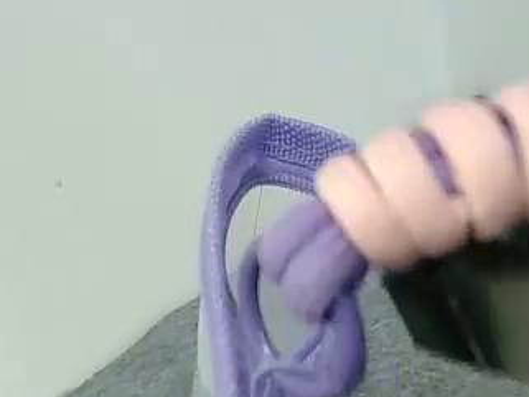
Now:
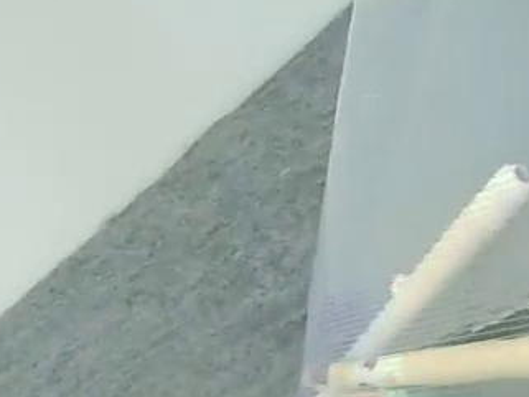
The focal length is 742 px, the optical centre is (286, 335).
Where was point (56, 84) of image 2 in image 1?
[26, 270]
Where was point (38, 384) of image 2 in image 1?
out of view
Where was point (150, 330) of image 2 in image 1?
out of view
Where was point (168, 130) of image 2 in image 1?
[128, 316]
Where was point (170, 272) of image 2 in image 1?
out of view
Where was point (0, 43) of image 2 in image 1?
out of view
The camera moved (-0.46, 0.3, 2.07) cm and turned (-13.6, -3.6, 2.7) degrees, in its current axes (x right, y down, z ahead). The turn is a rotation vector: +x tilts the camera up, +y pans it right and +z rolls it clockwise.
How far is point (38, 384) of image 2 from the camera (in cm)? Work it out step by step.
In image 1: out of view, so can't triangulate
Estimated depth ≈ 42.2 cm
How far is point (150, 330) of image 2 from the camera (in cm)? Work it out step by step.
In image 1: out of view, so can't triangulate
Estimated depth ≈ 41.4 cm
